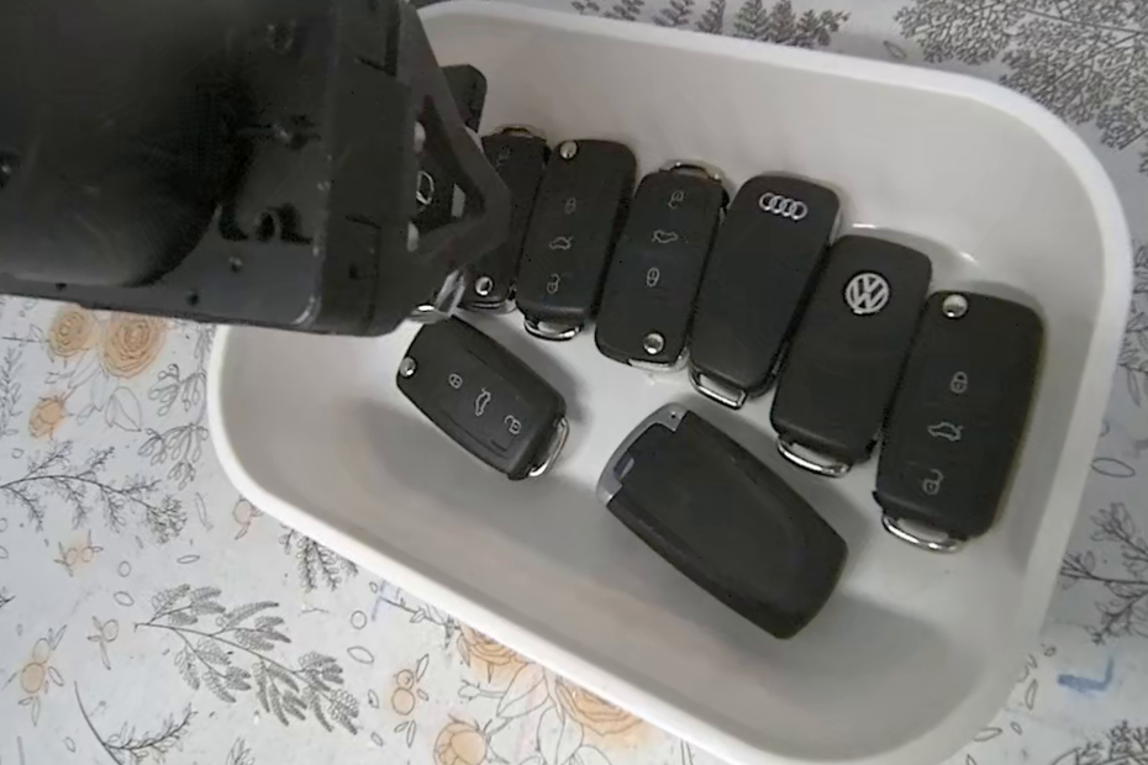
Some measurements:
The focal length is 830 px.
**How wide does the black car key near <856, 327> measure in mm?**
about 32mm

**What's the biggest dimension of the black car key near <856, 327> in mm?**
about 69mm

